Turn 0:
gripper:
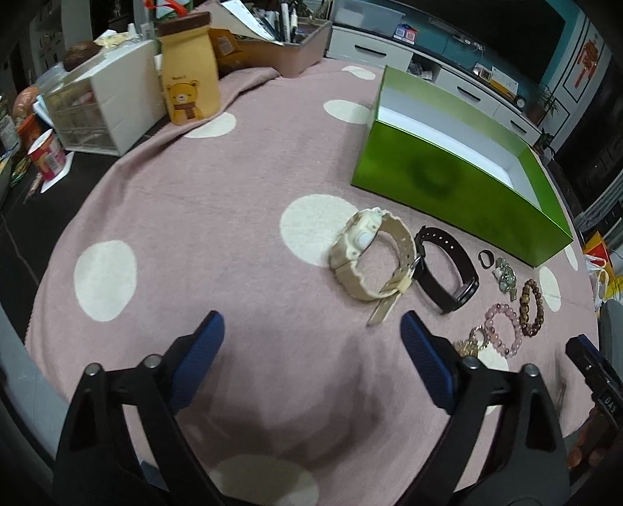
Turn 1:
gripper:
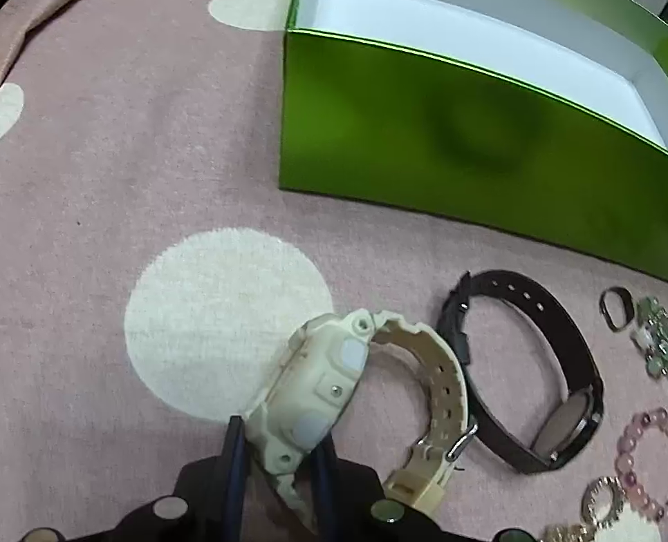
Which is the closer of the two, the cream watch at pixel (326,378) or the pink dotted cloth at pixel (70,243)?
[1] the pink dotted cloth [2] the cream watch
2
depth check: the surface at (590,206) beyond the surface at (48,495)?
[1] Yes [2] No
1
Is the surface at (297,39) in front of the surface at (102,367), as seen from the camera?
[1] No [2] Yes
2
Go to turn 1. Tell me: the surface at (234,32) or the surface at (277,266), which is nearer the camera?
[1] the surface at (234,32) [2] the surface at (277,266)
2
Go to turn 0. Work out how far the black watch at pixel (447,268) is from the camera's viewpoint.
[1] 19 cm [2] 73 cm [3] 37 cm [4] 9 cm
1
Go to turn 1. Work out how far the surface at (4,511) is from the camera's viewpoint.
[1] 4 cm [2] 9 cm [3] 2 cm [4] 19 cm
2
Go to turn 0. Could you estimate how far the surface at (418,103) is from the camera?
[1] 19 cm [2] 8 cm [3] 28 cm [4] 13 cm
3
